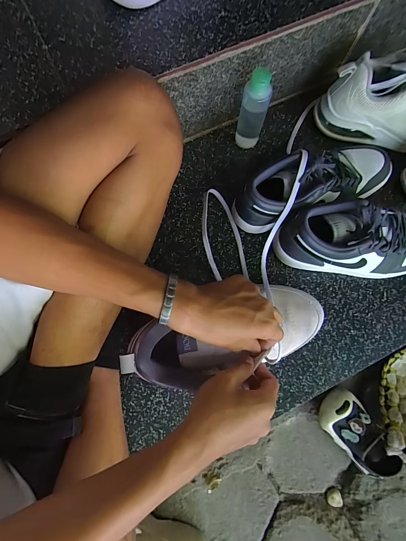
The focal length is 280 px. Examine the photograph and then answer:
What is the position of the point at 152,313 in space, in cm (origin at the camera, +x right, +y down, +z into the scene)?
(-5.3, 4.5, 29.5)

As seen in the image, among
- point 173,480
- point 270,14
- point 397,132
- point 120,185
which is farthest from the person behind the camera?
point 397,132

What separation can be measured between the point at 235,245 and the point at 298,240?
113 millimetres

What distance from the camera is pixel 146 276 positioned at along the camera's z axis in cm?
29.0

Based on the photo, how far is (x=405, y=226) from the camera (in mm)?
434

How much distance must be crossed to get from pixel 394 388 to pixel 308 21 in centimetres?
64.8

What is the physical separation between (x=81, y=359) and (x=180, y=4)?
1.679ft

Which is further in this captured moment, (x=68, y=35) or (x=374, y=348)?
(x=374, y=348)

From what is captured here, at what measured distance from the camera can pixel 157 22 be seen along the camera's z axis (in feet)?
1.291

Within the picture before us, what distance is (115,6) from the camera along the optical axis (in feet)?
1.283

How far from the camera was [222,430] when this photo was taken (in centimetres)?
27.7

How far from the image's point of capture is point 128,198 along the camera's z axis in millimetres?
321

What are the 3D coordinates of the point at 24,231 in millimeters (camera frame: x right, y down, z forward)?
(-165, -36, 258)

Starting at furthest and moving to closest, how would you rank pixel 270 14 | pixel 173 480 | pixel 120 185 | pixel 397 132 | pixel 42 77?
1. pixel 397 132
2. pixel 270 14
3. pixel 42 77
4. pixel 120 185
5. pixel 173 480

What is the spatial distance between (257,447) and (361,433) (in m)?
0.191

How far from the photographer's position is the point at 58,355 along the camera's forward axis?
334mm

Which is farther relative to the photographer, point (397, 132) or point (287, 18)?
point (397, 132)

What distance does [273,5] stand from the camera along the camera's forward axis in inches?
16.07

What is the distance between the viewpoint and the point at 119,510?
240 millimetres

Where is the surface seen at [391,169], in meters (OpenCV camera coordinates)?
(0.328, -0.177, 0.488)

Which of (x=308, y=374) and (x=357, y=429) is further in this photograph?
(x=357, y=429)

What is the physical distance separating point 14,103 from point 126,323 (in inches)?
13.33

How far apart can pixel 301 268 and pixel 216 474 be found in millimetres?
419
